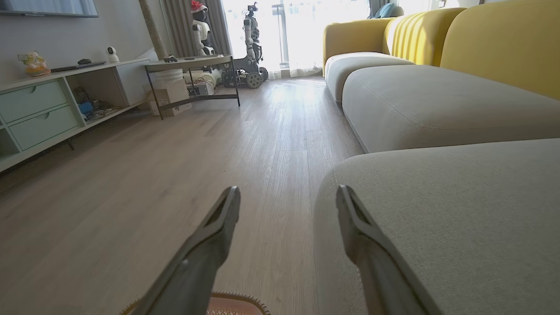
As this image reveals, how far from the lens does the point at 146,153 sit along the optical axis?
1638mm

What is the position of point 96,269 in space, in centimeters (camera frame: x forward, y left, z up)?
(77.8, 57.9, -35.5)

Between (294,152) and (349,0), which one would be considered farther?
(349,0)

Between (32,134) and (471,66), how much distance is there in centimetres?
247.7

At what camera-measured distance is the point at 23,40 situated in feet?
5.41

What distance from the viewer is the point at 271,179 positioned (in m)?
1.16

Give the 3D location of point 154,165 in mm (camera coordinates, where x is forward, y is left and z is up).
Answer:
(1446, 731, -48)

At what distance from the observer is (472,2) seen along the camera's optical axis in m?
1.69

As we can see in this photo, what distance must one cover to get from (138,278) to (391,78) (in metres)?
1.30

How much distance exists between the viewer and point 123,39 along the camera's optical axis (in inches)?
104.31

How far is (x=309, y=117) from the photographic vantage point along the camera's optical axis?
6.426 feet

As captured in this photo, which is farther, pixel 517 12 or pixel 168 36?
pixel 168 36

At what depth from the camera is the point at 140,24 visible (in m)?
2.95

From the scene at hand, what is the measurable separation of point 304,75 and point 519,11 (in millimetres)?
3141

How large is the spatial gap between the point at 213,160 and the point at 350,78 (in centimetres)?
100.4

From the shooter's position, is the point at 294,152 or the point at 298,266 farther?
the point at 294,152

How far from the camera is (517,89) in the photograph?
81.9cm

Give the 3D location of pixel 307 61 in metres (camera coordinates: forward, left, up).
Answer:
(3.972, -0.442, 1.559)

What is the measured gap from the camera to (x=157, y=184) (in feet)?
4.07

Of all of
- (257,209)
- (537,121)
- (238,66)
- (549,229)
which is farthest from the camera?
(238,66)

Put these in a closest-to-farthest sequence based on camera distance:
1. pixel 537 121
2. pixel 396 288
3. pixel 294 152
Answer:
pixel 396 288 < pixel 537 121 < pixel 294 152

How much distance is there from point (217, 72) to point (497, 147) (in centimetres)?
372.0

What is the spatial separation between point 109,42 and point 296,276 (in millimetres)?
2909
